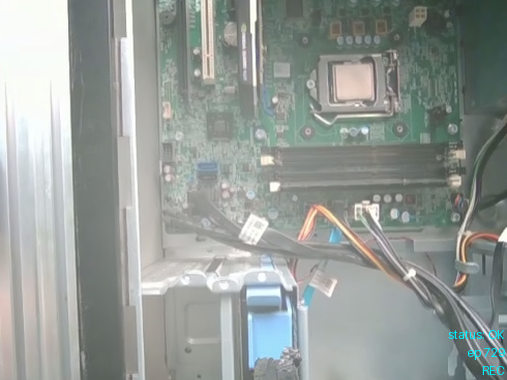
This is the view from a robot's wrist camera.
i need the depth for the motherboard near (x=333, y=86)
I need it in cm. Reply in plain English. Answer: It's about 33.5 cm away.
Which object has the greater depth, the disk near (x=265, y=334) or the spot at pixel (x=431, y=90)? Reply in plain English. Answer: Looks like the spot at pixel (x=431, y=90).
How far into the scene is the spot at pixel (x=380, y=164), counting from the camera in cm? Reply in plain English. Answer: 32.8 cm, roughly.
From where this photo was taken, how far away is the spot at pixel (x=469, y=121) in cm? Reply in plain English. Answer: About 34.9 cm.
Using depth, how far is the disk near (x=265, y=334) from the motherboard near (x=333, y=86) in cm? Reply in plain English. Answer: Estimated: 21.7 cm.
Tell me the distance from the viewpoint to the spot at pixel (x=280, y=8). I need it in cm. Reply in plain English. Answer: About 34.3 cm from the camera.
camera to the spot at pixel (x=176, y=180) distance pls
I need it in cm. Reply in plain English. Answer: I'd say 33.3 cm.
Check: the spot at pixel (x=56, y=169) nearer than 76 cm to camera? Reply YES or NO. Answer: YES.
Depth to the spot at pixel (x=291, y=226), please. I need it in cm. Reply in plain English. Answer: 33.1 cm.
